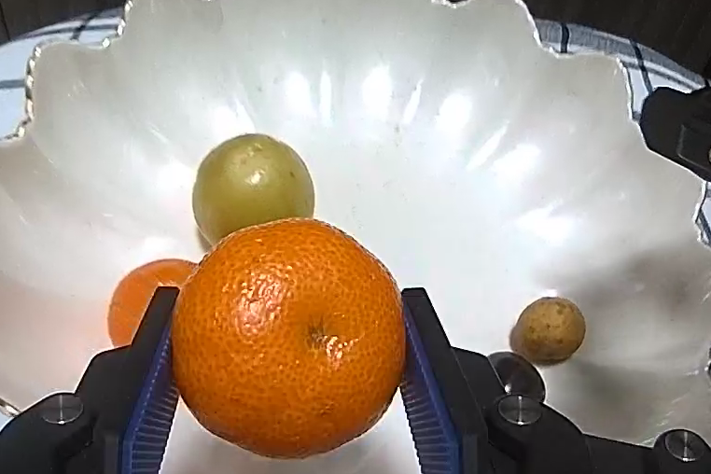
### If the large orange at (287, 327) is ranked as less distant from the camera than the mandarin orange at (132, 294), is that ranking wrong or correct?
correct

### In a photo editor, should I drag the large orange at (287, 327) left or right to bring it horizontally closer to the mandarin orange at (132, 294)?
left

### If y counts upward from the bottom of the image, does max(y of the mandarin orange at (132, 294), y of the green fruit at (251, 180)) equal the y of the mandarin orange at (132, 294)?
no

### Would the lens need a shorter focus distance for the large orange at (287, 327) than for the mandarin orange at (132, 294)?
yes

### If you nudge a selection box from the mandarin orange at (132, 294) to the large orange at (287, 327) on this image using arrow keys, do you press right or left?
right

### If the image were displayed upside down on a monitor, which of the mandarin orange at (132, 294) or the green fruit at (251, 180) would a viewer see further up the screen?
the mandarin orange

